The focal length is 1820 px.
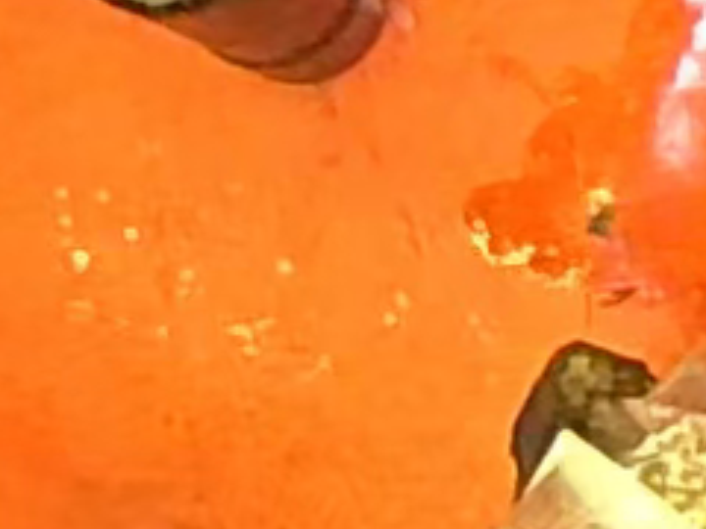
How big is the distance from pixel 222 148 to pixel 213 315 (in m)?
0.050

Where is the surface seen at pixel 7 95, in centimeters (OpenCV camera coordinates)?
(-10.4, -5.1, 56.3)

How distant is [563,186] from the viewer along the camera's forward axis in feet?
1.716

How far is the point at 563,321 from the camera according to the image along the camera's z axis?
522mm

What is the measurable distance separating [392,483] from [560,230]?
0.089 meters

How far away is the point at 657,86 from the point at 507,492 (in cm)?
12.5

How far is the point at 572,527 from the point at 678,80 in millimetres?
131

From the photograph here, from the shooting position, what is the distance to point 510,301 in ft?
1.723

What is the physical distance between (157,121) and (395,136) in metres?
0.072

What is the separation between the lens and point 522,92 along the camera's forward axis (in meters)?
0.525

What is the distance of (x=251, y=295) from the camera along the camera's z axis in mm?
545

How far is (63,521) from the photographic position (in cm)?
56.2

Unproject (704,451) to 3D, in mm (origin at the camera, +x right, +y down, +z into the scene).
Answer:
(96, 51, 491)

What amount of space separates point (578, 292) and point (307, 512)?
10.4 centimetres

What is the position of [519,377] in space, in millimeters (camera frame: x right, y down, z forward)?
(48, 33, 522)

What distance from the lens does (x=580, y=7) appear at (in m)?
0.520

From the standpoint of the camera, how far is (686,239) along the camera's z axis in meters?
0.515

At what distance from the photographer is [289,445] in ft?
1.782
